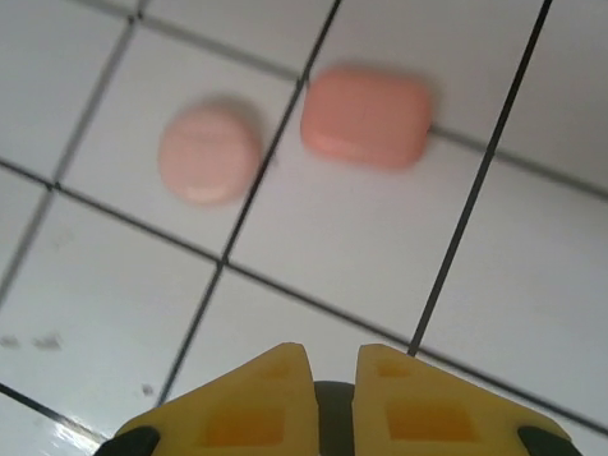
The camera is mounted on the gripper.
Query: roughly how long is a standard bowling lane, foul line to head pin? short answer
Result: About 60 feet (18 m)
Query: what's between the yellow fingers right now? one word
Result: Nothing
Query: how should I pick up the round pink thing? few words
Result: Grip gently across opposite sides
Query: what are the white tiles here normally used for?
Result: They cover a surface such as a floor so it's hard-wearing and easy to clean.
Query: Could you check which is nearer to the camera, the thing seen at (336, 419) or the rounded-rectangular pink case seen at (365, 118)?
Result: The thing seen at (336, 419) is in front.
